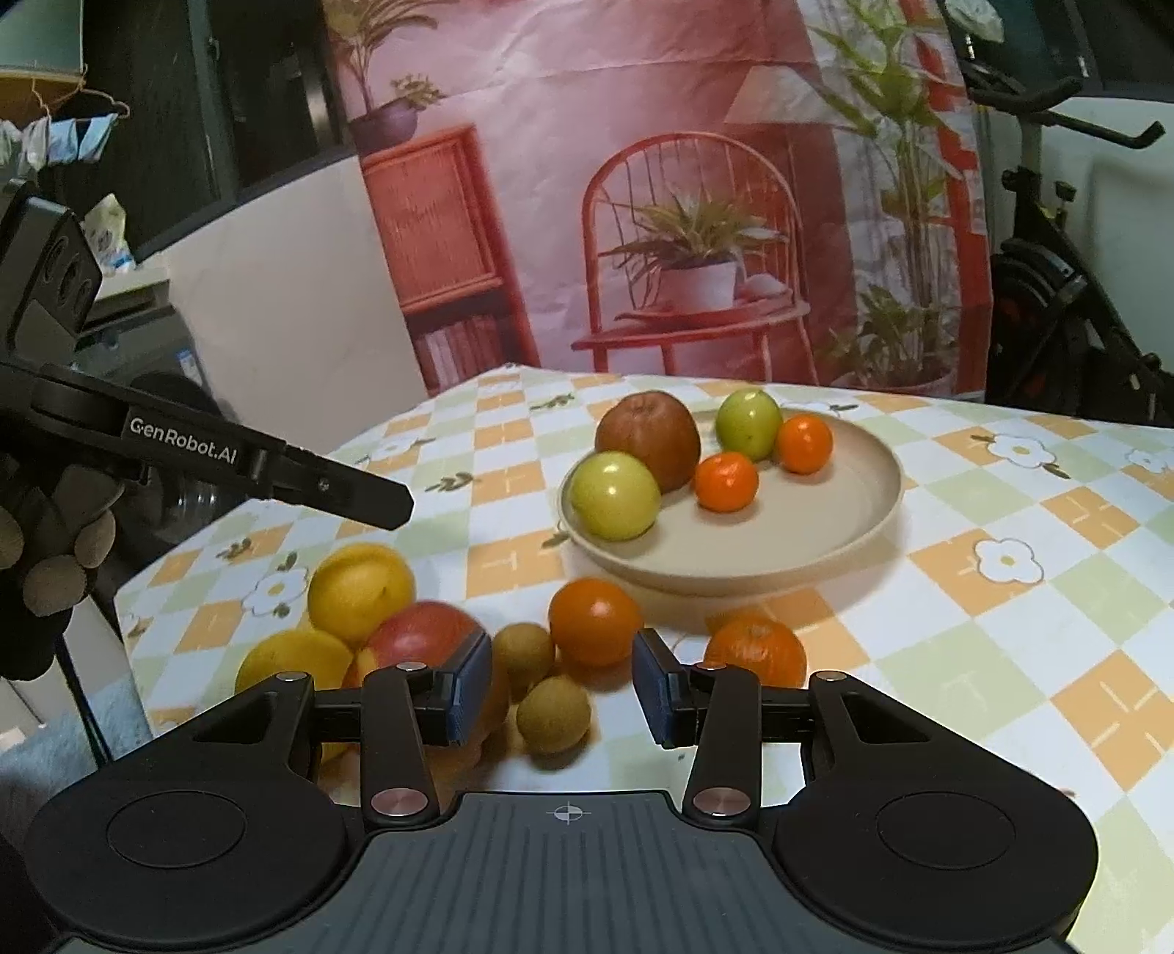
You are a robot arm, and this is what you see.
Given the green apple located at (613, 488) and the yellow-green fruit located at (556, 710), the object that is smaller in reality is the yellow-green fruit.
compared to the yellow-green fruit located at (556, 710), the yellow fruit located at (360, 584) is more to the left in this shot.
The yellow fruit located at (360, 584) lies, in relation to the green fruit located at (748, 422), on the left side of it in the image.
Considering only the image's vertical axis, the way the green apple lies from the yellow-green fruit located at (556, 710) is up.
